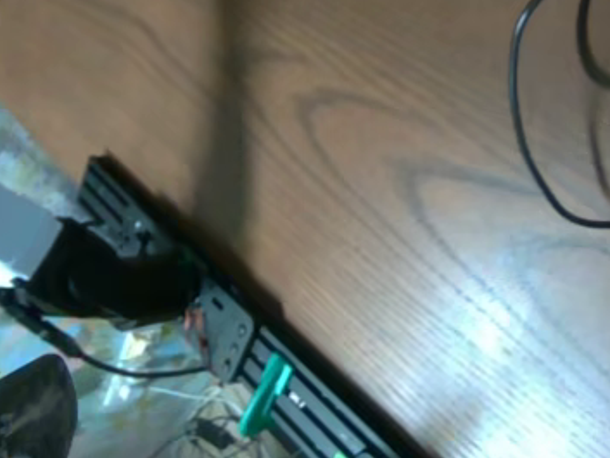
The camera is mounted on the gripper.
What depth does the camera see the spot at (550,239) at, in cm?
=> Looks like 33.8 centimeters.
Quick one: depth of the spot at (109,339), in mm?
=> The depth is 436 millimeters.
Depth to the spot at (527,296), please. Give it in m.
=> Looks like 0.349 meters.
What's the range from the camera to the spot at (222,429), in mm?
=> Its depth is about 1690 millimeters.
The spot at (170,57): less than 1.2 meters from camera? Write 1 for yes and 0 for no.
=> 1
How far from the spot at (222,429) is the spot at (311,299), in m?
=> About 1.358 meters, straight-line.
